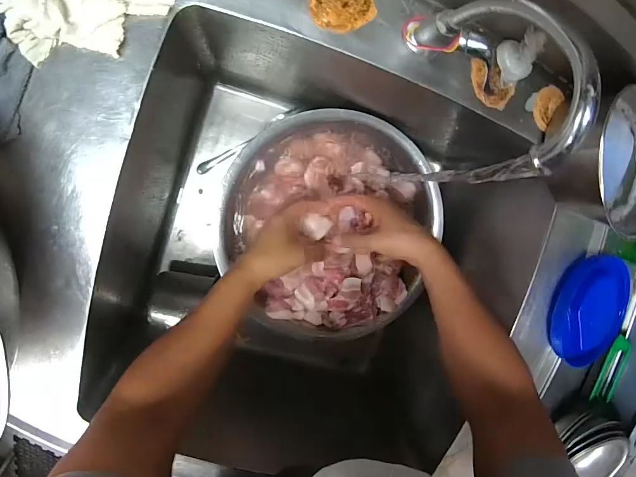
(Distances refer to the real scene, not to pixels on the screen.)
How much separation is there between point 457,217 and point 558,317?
0.256 metres

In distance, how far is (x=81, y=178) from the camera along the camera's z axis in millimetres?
344

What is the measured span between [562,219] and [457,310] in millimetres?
198

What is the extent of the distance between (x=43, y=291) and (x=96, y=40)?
0.915ft

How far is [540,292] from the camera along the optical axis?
1.540ft

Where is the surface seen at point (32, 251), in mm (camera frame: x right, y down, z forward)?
(-311, 24, 345)

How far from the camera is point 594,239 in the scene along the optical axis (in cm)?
46.8

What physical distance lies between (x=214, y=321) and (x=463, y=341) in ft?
0.925

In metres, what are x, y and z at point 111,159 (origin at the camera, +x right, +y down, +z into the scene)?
(-0.206, -0.075, 0.345)

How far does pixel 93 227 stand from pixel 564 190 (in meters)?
0.536

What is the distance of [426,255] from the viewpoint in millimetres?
463

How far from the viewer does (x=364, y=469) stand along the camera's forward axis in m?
0.258

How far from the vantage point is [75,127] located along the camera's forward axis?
33.2 cm

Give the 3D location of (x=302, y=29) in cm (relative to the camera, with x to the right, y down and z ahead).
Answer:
(-1.3, -20.9, 35.2)

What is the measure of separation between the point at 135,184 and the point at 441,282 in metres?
0.444

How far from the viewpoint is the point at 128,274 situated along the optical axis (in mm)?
575

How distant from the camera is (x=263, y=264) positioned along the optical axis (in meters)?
0.493

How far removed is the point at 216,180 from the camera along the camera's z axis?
0.708m
